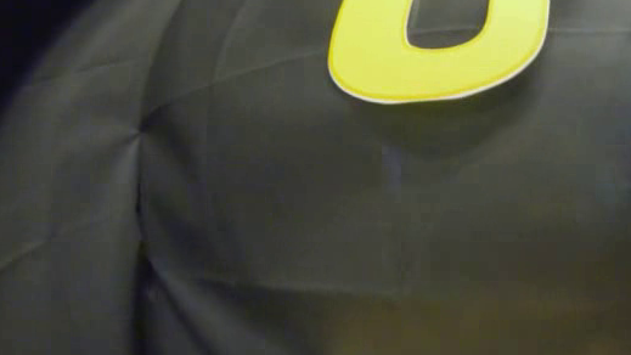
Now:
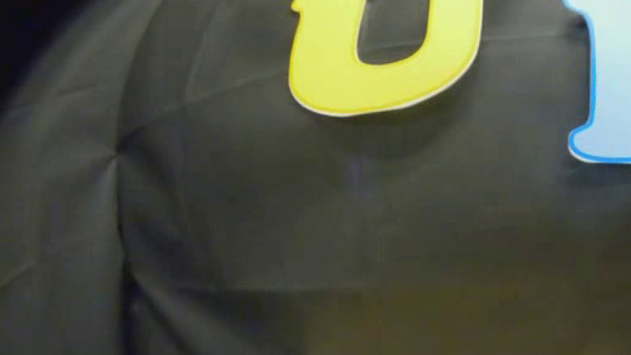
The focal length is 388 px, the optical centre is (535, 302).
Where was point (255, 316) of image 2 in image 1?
[279, 314]
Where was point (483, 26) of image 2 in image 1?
[549, 15]
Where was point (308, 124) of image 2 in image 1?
[347, 111]
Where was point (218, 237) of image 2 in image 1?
[242, 228]
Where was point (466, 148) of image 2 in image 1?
[526, 149]
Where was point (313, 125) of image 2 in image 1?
[352, 113]
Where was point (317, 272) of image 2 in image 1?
[349, 274]
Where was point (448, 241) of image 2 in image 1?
[497, 251]
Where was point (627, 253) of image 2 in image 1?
out of view
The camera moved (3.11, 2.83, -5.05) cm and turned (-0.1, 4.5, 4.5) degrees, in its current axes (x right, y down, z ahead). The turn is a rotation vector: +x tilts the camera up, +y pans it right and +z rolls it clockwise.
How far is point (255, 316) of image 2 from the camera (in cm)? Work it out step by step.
In image 1: (279, 314)
Lens distortion: too large to triangulate
Depth ≈ 55.8 cm
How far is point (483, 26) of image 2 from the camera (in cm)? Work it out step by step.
In image 1: (549, 15)
Lens distortion: too large to triangulate
Depth ≈ 38.4 cm
